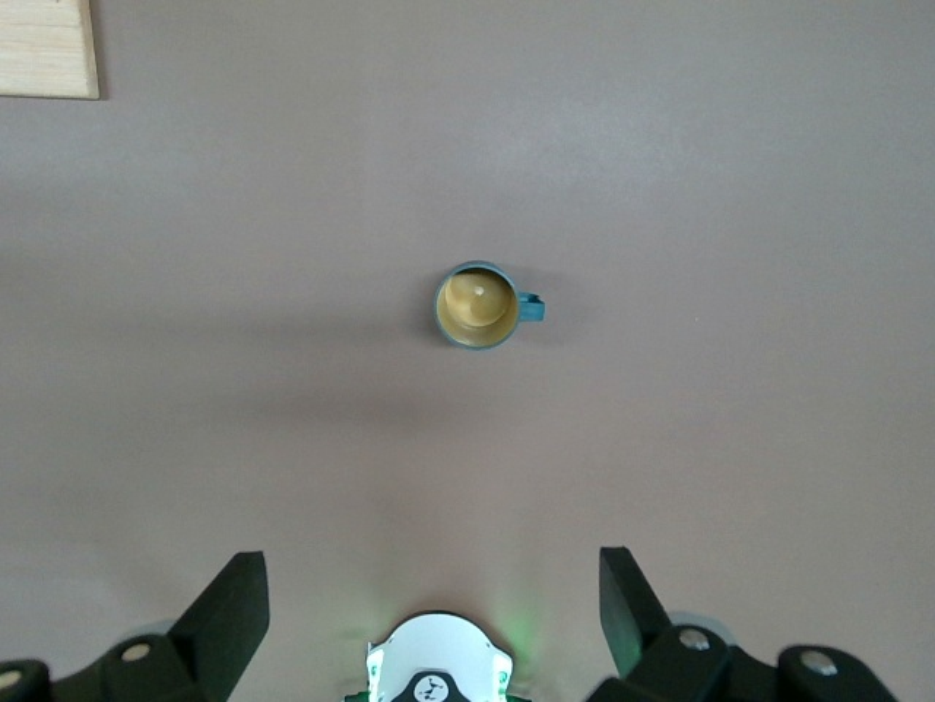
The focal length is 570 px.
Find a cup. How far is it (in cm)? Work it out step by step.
Position in the image: (482, 307)
Edge pixels: (461, 263), (505, 339)
Size in the image = √((505 − 461)² + (339 − 263)²) = 88 px
Actual size ≈ 9.3 cm
Depth = focal length × actual size / size in the image = 570 × 9.3 / 88 = 60.2 cm
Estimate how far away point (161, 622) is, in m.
0.74
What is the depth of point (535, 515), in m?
0.69
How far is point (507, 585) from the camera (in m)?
0.71
